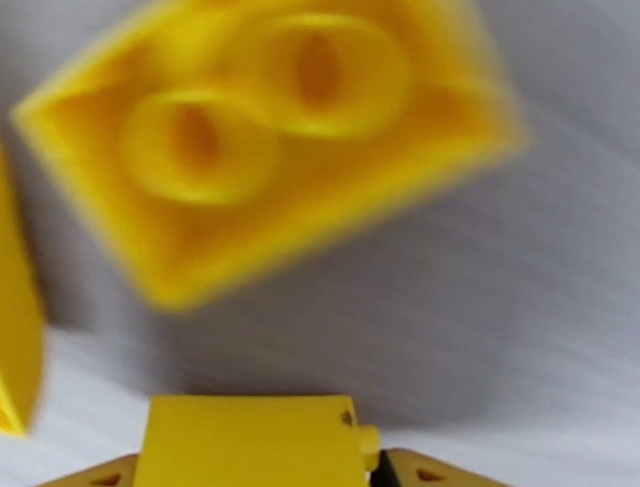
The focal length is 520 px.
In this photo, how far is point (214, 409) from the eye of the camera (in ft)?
0.293

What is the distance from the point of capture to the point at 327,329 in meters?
0.090

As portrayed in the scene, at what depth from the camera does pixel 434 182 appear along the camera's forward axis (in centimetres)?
7.7

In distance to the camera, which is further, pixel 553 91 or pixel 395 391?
pixel 395 391

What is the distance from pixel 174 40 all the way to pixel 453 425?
90 mm

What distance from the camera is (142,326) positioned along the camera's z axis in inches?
3.61

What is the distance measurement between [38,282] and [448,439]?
9.1cm

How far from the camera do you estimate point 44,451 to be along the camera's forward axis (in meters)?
0.114

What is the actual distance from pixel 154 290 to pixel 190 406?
3.8cm

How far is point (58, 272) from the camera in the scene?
0.087 metres

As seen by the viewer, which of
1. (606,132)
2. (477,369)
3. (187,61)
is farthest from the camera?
(477,369)

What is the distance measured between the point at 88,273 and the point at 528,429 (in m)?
0.098

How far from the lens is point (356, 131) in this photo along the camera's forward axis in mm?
53

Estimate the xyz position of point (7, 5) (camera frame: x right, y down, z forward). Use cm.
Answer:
(-5.0, -3.9, 6.5)

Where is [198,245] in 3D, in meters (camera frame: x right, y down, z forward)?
(-0.014, 0.000, 0.060)

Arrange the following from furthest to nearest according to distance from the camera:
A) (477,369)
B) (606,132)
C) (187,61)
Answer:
(477,369) > (606,132) > (187,61)

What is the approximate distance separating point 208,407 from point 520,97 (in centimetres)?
7.5

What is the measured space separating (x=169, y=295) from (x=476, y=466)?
8.6 centimetres

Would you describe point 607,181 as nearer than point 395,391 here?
Yes

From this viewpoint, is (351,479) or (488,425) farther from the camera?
(488,425)

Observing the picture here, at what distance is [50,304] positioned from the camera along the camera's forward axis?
0.091 m

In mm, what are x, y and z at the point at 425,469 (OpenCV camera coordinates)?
(20, 40, 84)

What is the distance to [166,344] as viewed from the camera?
0.094 m
